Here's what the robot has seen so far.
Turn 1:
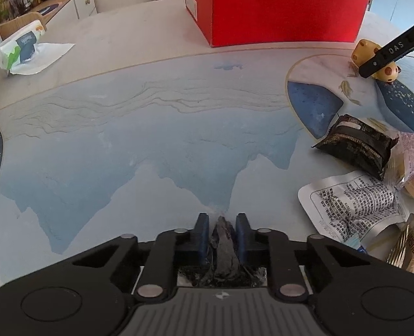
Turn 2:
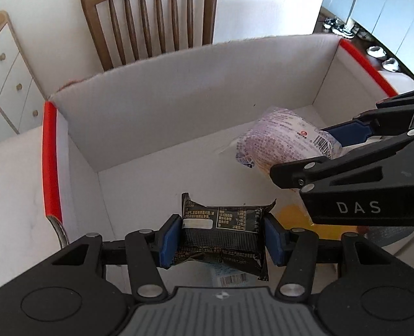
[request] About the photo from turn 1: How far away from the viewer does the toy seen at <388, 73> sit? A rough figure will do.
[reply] The toy seen at <388, 73> has a depth from the camera of 0.25 m.
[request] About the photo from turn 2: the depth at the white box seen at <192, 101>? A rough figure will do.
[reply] Seen from the camera, the white box seen at <192, 101> lies at a depth of 0.21 m.
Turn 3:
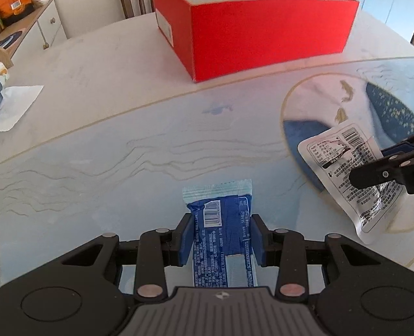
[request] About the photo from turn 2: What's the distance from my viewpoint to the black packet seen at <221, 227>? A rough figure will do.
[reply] The camera is separated from the black packet seen at <221, 227> by 0.12 m.
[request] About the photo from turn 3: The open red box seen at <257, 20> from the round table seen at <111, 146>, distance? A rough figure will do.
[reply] A straight line from the open red box seen at <257, 20> to the round table seen at <111, 146> would be 0.22 m long.
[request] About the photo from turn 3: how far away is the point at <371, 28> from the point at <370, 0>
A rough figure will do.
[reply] The real-world distance between the point at <370, 0> and the point at <371, 28> is approximately 2.01 m.
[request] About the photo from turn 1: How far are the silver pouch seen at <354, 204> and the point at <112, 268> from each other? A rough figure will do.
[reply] Measured in 3D, the distance from the silver pouch seen at <354, 204> to the point at <112, 268> is 0.16 m.
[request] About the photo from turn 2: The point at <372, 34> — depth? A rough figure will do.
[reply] The point at <372, 34> lies at roughly 1.60 m from the camera.
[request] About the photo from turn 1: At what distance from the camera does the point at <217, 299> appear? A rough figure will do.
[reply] Along the camera's viewing axis, the point at <217, 299> is 0.06 m out.
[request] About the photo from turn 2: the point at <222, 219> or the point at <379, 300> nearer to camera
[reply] Checking the point at <222, 219> against the point at <379, 300>, the one with less depth is the point at <379, 300>.
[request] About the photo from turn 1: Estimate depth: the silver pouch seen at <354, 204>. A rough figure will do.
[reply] Looking through the camera, the silver pouch seen at <354, 204> is about 0.16 m away.
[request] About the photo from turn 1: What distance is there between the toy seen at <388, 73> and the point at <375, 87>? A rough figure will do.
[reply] The distance separating the toy seen at <388, 73> and the point at <375, 87> is roughly 0.03 m.
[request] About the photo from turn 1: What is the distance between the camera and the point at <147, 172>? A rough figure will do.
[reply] The depth of the point at <147, 172> is 0.20 m.
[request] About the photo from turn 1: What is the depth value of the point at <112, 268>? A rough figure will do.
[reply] Seen from the camera, the point at <112, 268> lies at a depth of 0.07 m.
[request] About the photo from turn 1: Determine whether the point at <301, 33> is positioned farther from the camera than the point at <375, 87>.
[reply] yes
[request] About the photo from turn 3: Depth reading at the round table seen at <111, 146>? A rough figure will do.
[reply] In camera coordinates, the round table seen at <111, 146> has a depth of 0.25 m.
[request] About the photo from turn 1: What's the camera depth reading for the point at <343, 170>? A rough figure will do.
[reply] The camera is separated from the point at <343, 170> by 0.19 m.
